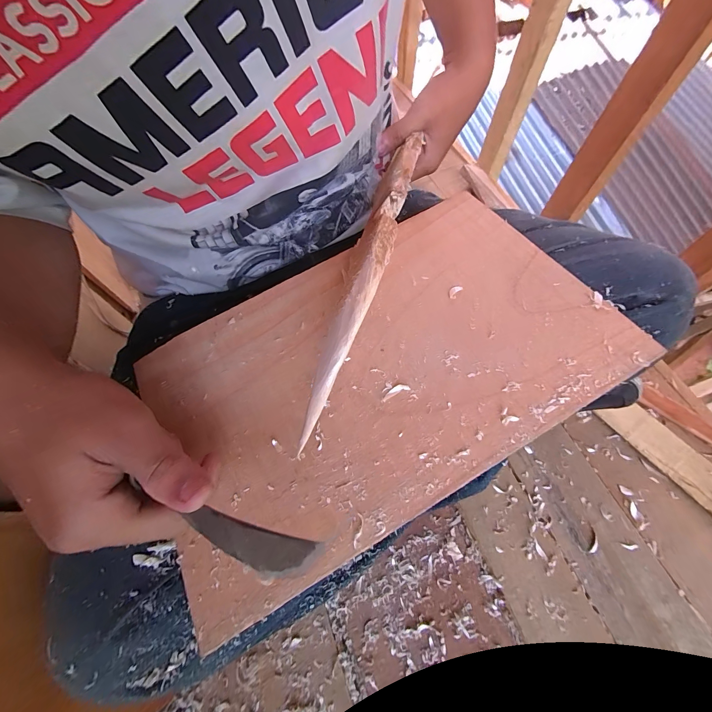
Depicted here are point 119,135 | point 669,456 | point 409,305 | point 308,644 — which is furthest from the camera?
point 669,456

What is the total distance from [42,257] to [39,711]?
303 mm

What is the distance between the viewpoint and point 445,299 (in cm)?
25.1

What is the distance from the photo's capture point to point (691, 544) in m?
0.365

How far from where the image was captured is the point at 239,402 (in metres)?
0.229

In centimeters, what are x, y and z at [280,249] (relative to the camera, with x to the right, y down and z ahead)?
(-7.2, -10.1, 30.4)

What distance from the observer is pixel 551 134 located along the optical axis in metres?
1.822

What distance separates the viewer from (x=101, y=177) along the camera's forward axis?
0.194 m

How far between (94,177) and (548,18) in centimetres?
63.1

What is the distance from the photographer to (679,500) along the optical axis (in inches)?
15.18

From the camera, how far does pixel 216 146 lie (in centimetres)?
20.5

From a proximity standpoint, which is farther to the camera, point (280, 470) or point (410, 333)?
point (410, 333)

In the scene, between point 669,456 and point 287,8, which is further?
point 669,456

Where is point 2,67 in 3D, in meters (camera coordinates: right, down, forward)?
(-0.154, -0.126, 0.140)

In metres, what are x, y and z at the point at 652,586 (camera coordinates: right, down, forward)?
(0.322, 0.250, 0.349)

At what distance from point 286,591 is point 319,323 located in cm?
17.3

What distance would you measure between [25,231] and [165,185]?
112 mm

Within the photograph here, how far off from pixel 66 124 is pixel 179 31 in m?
0.074

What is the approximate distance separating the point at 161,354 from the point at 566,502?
467 millimetres

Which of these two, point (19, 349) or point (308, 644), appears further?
point (308, 644)

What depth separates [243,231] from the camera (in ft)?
0.857

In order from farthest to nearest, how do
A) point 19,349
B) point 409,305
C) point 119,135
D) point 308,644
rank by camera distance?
point 308,644 > point 409,305 > point 119,135 > point 19,349

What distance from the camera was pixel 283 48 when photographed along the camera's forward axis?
7.06 inches
